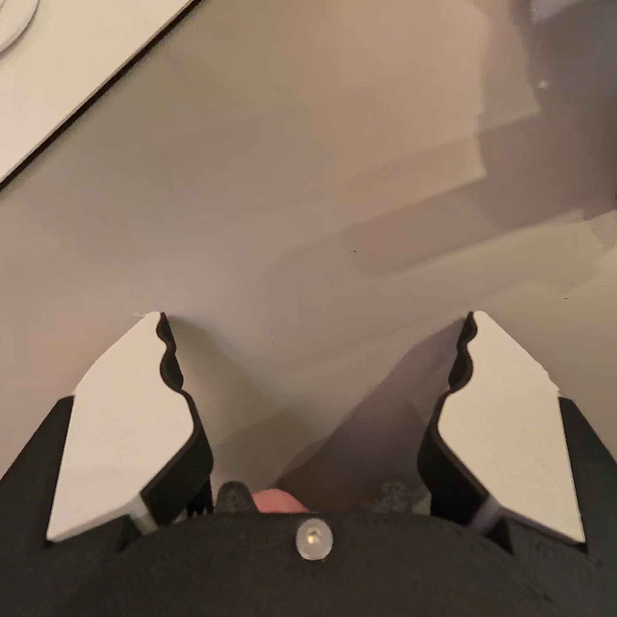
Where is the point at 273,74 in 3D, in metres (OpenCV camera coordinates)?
(-0.016, -0.111, 0.155)

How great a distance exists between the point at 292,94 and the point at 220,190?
58 millimetres

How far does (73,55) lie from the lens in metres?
0.15

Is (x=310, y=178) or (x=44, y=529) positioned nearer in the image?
(x=44, y=529)

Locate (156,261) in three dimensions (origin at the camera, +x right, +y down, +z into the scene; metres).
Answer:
(-0.068, -0.021, 0.142)

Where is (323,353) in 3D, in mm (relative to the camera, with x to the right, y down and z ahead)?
(7, 20, 133)

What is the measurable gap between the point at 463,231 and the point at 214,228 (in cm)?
11.4

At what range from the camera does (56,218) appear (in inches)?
5.77

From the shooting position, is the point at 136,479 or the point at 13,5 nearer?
the point at 136,479

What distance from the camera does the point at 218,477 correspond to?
12.6 cm

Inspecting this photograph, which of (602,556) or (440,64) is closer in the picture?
(602,556)

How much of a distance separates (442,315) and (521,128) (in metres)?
0.10

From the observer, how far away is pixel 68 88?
0.15 metres

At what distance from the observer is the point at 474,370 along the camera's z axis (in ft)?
0.28

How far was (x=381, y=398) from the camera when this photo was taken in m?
0.13

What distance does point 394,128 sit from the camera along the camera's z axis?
14.9 centimetres

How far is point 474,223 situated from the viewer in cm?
14.0

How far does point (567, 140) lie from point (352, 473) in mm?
182

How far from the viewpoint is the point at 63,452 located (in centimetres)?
6.6

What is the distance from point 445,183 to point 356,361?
0.09 m

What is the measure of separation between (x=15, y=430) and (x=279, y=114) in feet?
0.60
